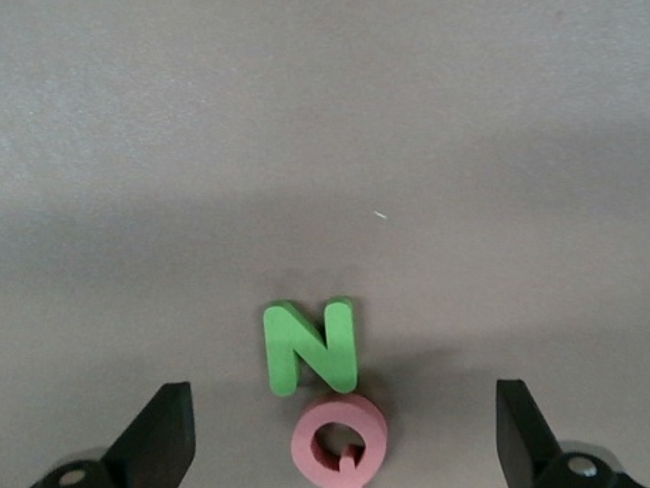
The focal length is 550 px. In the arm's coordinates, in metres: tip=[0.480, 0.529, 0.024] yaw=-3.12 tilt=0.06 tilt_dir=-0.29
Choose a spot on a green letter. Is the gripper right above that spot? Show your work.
Green letter: at (290, 338)
Spot straight below the gripper: (352, 364)
Gap right in the image ≈ -0.021 m
Gap up in the image ≈ 0.009 m
Image right, in the arm's axes = (cos(yaw), sin(yaw)) = (cos(-3.12), sin(-3.12)) = (-1.000, -0.022)
Image up, in the arm's axes = (-sin(yaw), cos(yaw)) = (0.022, -1.000)
Move = gap right * image right + gap up * image up = -0.021 * (-1.000, -0.022) + 0.009 * (0.022, -1.000) = (0.021, -0.009) m
New position = tip + move = (0.480, 0.529) + (0.021, -0.009) = (0.501, 0.520) m
Distance to move = sqrt(0.021^2 + (-0.009)^2) = 0.023 m
Lined up (within 0.02 m)? 0.023 >= 0.02, so no
